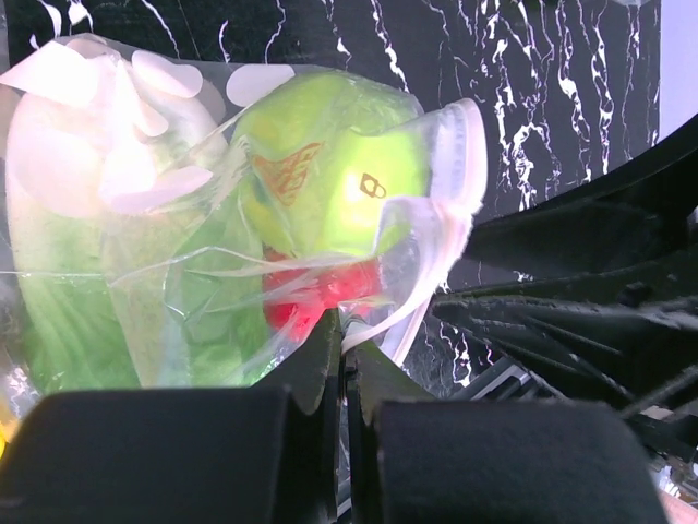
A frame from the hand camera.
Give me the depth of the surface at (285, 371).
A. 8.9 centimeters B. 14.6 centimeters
A. 8.9 centimeters
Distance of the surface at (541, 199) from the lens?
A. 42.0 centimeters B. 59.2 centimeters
A. 42.0 centimeters
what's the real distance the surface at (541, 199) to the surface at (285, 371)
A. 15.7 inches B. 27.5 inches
A. 15.7 inches
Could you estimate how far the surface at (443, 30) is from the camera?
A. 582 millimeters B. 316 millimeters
B. 316 millimeters
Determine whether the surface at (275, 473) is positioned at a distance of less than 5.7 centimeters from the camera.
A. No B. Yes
B. Yes
